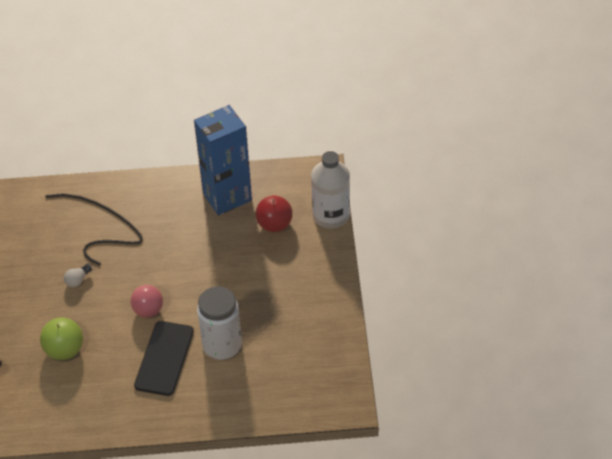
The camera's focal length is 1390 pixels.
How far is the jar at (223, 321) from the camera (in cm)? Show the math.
True span ≈ 6.5 cm
Endpoints: (200, 325), (239, 320)
Span in pixels = √((239 − 200)² + (325 − 320)²) = 39 px
Depth = focal length × true span / span in pixels = 1390 × 6.5 / 39 = 231.7 cm
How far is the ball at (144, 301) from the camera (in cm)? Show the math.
True span ≈ 5.5 cm
Endpoints: (130, 301), (163, 301)
Span in pixels = 163 − 130 = 33 px
Depth = focal length × true span / span in pixels = 1390 × 5.5 / 33 = 231.7 cm
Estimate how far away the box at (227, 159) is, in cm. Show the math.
True span ≈ 9.0 cm
Endpoints: (199, 163), (248, 157)
Span in pixels = √((248 − 199)² + (163 − 157)²) = 49 px
Depth = focal length × true span / span in pixels = 1390 × 9.0 / 49 = 255.3 cm
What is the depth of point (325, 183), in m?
2.456
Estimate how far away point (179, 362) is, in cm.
235.5
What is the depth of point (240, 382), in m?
2.338
